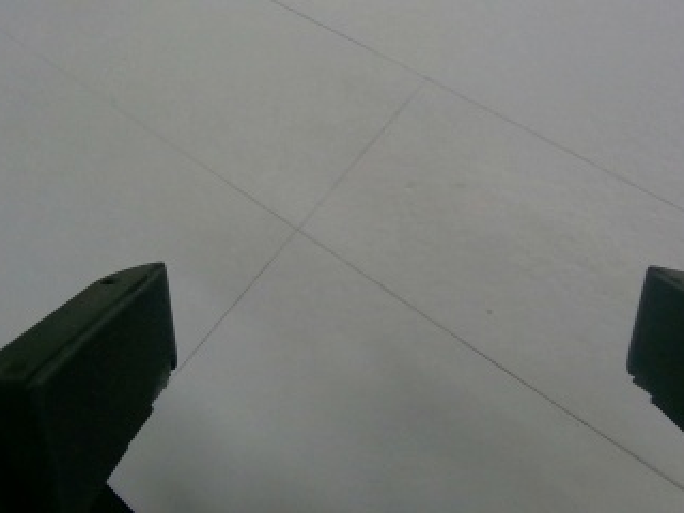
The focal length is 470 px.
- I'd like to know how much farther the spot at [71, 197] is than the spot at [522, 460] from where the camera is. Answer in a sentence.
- The distance from the camera to the spot at [71, 197] exceeds that to the spot at [522, 460] by 2.0 inches.
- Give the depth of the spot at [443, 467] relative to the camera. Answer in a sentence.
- The camera sees the spot at [443, 467] at a depth of 5.9 inches.
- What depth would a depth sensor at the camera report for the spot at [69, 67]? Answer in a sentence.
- From the viewpoint of this photo, the spot at [69, 67] is 9.0 inches away.
